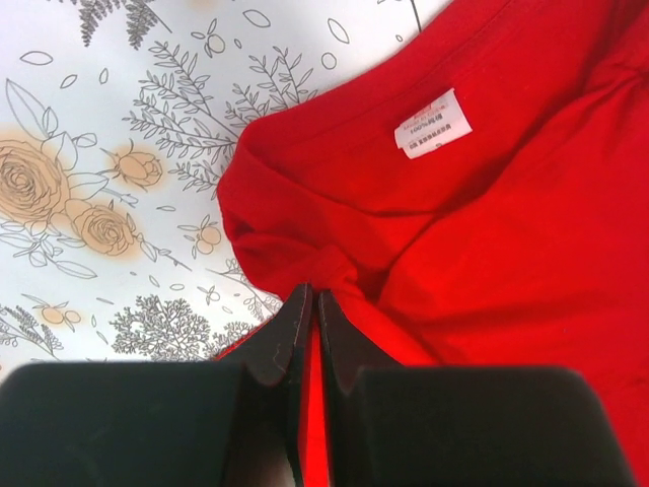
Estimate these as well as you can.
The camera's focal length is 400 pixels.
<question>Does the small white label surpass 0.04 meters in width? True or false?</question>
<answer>false</answer>
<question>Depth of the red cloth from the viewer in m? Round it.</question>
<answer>The red cloth sits 0.20 meters from the camera.</answer>
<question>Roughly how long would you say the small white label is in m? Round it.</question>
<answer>In the real world, the longest dimension of the small white label is about 0.03 meters.</answer>
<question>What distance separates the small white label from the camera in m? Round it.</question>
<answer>From the lens, the small white label is about 0.16 meters away.</answer>
